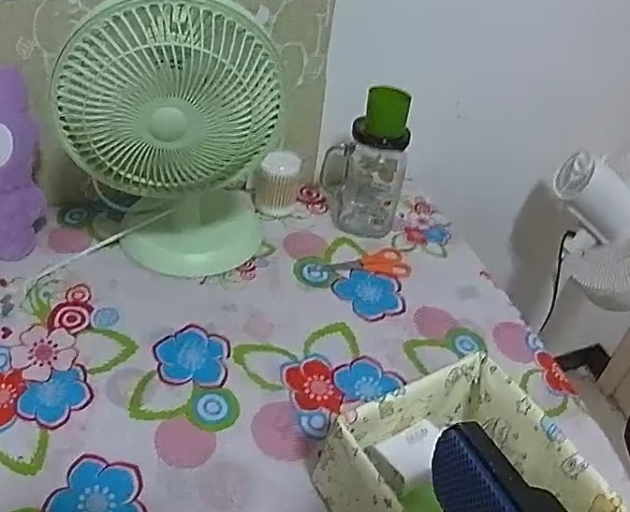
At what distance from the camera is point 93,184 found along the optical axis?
0.721 meters

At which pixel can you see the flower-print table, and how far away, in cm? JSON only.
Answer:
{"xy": [146, 441], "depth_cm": 46.5}

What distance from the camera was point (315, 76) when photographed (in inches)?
29.36

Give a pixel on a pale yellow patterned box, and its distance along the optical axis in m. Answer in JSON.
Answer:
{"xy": [549, 441], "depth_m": 0.413}

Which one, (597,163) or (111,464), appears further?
(597,163)

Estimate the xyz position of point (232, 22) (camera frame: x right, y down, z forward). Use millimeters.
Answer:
(-63, -195, 451)

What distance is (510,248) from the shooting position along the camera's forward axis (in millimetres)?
1124

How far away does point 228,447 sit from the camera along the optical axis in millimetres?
475

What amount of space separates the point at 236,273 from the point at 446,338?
0.250m

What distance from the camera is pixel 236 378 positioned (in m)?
0.538

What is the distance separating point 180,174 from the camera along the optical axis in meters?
0.521

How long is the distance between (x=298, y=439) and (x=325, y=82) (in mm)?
475

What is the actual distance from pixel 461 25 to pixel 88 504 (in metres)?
0.759

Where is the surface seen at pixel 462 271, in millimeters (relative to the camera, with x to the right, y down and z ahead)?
(191, 20, 722)

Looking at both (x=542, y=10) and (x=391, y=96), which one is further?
(x=542, y=10)

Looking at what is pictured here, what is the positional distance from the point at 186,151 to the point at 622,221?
2.406 feet

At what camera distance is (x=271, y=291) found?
0.645 meters

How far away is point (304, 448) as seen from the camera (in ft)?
1.602

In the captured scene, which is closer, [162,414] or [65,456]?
[65,456]
